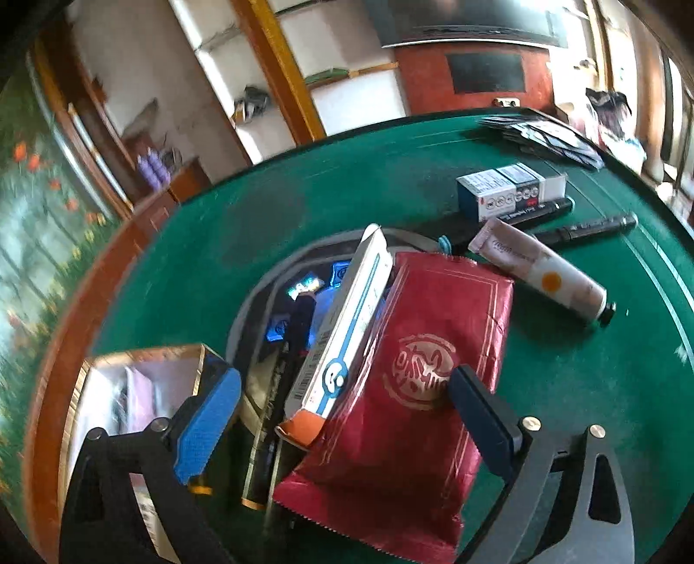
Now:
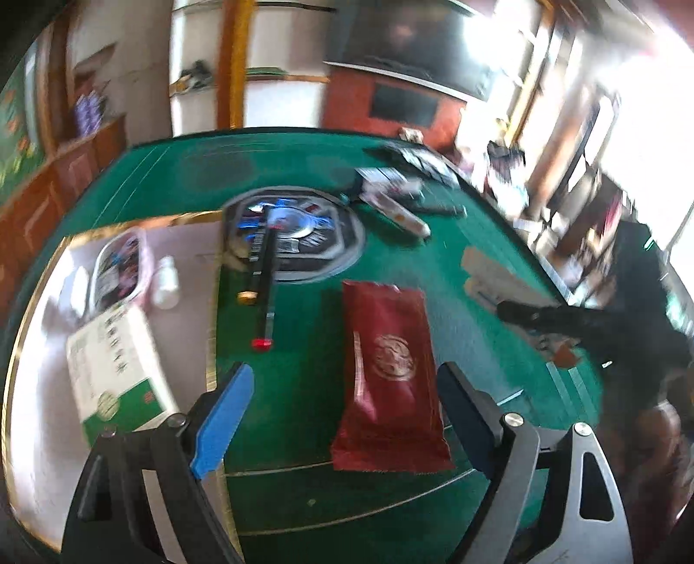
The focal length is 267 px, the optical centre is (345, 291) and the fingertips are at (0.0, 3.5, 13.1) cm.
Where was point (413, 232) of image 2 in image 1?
[580, 312]
